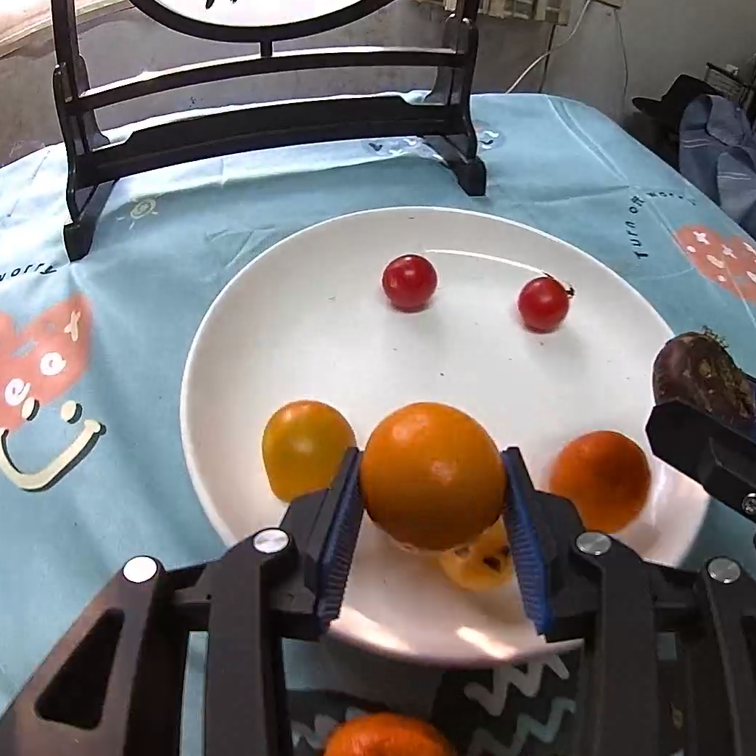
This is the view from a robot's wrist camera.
What's the depth to the red tomato at column 408, row 278?
A) 24.1 cm
B) 50.1 cm
A
What's the depth to the yellow tomato at column 307, row 439?
A) 11.3 cm
B) 15.8 cm
B
What's the depth to the white plate?
A) 6.3 cm
B) 12.1 cm
C) 3.3 cm
D) 23.4 cm
D
